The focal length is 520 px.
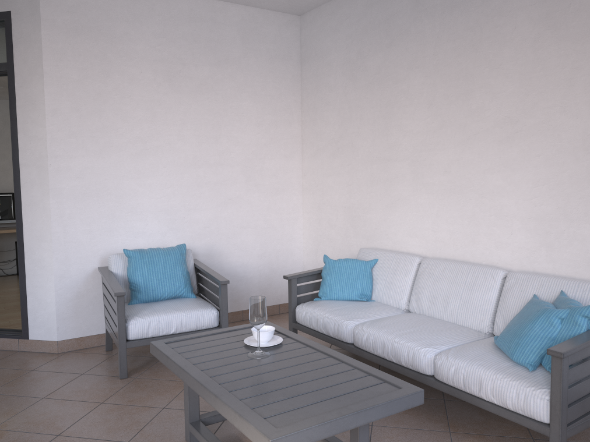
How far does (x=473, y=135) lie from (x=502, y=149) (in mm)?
244

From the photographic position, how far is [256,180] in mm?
4859

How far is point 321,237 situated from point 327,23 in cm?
196

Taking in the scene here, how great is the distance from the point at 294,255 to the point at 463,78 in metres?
2.41

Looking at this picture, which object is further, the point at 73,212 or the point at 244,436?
the point at 73,212

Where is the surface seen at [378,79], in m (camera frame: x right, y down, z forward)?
(0.67, -1.14, 4.14)

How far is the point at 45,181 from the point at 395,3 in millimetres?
2973

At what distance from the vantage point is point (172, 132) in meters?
4.39

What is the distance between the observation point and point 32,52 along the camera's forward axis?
3836 millimetres

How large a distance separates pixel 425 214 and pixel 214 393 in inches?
90.0

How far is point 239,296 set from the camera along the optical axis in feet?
15.8

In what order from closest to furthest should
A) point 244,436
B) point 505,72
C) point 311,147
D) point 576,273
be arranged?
point 244,436 < point 576,273 < point 505,72 < point 311,147

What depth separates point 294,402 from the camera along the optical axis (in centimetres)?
198

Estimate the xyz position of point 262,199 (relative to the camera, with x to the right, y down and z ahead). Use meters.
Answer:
(-0.31, -0.20, 4.90)

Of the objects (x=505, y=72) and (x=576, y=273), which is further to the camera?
(x=505, y=72)

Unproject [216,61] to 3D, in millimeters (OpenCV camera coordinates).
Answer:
(-697, -1411, 4564)

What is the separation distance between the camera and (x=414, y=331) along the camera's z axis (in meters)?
3.04

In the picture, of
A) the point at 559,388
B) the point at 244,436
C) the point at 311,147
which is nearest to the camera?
the point at 559,388

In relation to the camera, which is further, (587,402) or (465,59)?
(465,59)

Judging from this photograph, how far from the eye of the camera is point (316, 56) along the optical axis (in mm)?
4822

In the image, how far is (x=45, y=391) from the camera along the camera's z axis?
3.28 metres

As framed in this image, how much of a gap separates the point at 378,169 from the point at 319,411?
263cm

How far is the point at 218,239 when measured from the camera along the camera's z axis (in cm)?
468
